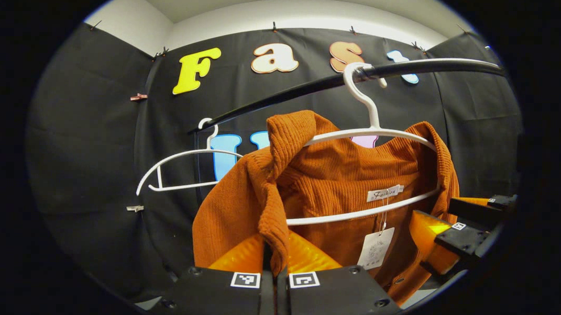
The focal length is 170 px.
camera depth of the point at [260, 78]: 0.74 m
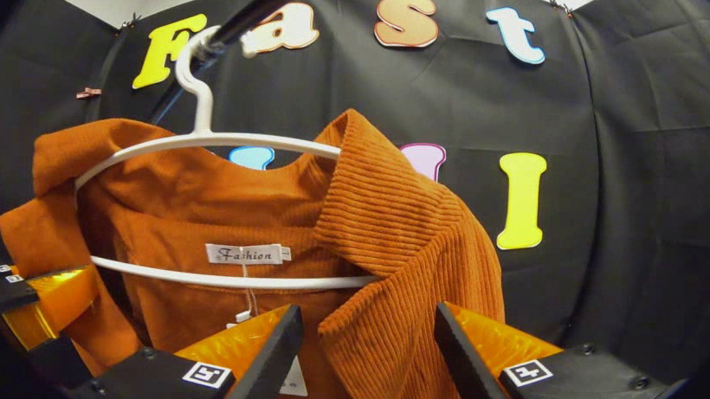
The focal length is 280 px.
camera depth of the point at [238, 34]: 0.13 m
